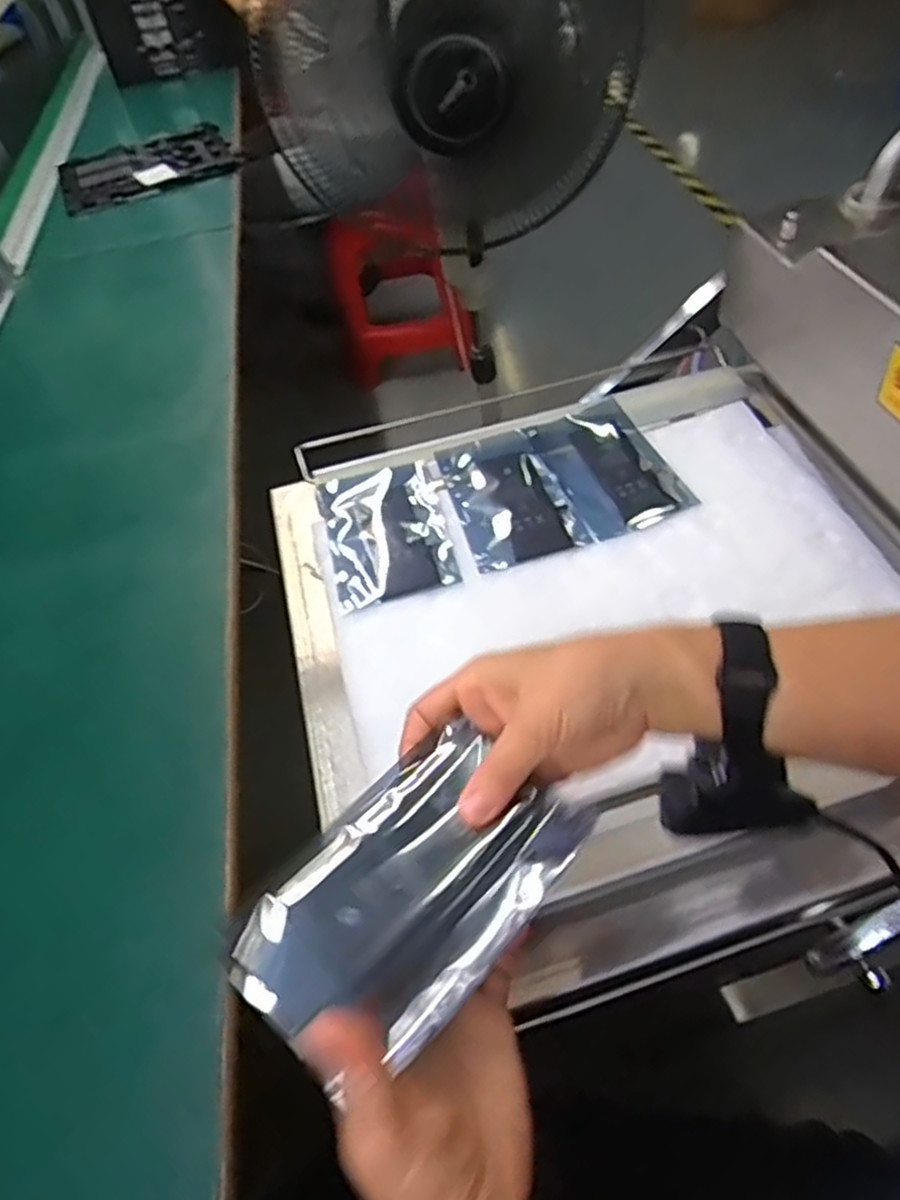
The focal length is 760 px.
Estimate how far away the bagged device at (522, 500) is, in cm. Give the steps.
Opposite edges: (490, 448), (535, 561)
Real span ≈ 10.4 cm
Span in the image = sqrt((535 - 490)^2 + (561 - 448)^2) = 122 px
Distance from the camera = focal length * real span / span in the image = 760 * 10.4 / 122 = 64.8 cm
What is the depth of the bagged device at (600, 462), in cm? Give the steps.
Opposite edges: (576, 412), (641, 529)
Real span ≈ 11.8 cm
Span in the image = sqrt((641 - 576)^2 + (529 - 412)^2) = 134 px
Distance from the camera = focal length * real span / span in the image = 760 * 11.8 / 134 = 66.9 cm
